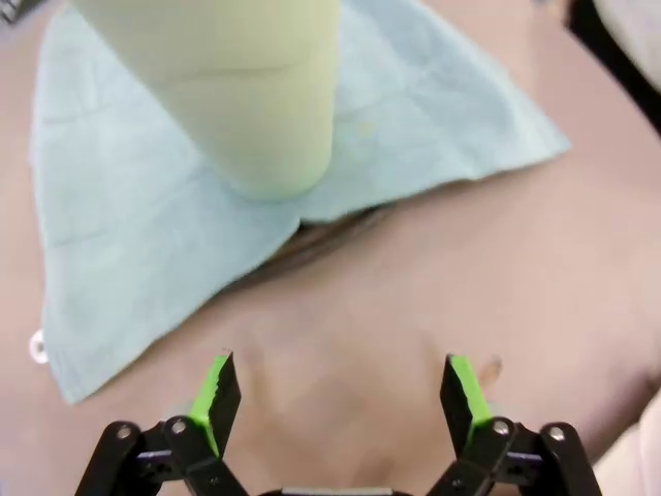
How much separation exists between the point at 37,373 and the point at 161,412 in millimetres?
107

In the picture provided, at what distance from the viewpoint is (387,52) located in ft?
0.73

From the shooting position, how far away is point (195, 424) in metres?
0.09

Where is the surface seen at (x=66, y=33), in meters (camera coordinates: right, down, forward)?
(-0.279, -0.232, 0.264)

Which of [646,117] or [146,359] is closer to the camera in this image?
[146,359]

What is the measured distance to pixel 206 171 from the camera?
0.688 ft

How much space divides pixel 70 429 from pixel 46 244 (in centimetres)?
12.8

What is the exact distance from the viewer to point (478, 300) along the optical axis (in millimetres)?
184

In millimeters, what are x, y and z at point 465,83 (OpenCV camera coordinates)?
(85, -114, 217)

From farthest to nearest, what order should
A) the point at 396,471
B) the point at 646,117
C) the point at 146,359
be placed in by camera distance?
the point at 646,117
the point at 146,359
the point at 396,471

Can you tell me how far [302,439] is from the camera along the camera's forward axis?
0.17 m

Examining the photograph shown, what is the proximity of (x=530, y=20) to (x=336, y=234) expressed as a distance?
10.00 inches

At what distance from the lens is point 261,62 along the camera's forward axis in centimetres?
9.8

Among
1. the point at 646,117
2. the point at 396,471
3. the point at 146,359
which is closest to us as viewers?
the point at 396,471

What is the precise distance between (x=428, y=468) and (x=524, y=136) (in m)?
0.20

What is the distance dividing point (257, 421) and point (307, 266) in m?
0.09

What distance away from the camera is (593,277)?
0.18 meters

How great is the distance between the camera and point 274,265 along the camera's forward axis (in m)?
0.20

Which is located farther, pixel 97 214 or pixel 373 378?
pixel 97 214

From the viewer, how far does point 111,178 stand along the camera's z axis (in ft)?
0.70

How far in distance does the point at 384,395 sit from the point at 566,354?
0.10m

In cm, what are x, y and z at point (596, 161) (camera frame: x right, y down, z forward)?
(17.4, -6.4, 20.2)

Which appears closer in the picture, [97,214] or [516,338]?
[516,338]
